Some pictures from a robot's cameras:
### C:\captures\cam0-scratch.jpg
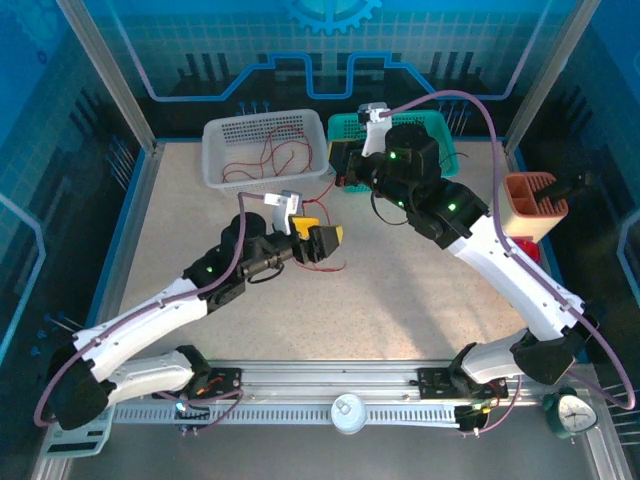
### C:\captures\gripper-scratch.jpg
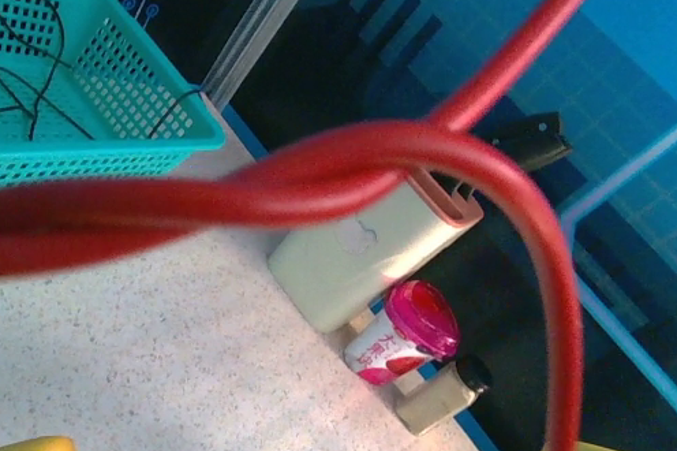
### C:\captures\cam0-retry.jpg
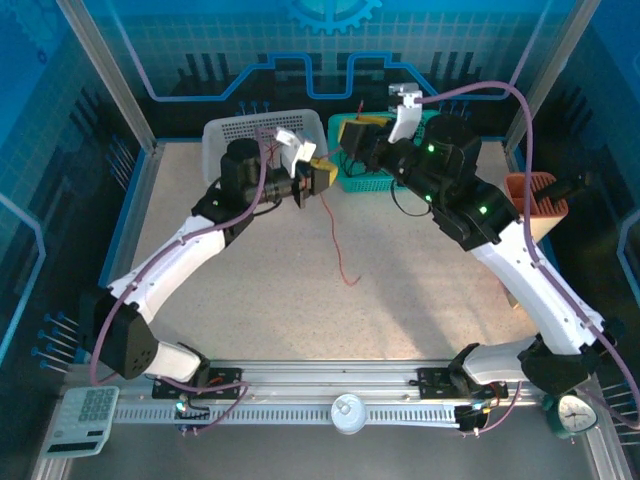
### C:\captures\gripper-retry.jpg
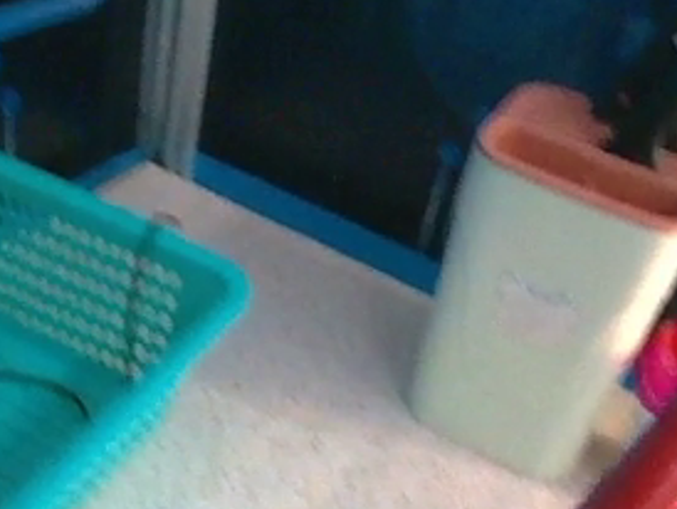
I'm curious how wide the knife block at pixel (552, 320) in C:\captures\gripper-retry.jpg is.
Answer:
I'd estimate 127mm.
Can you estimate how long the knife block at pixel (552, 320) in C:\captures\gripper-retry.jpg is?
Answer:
I make the knife block at pixel (552, 320) in C:\captures\gripper-retry.jpg about 210mm.
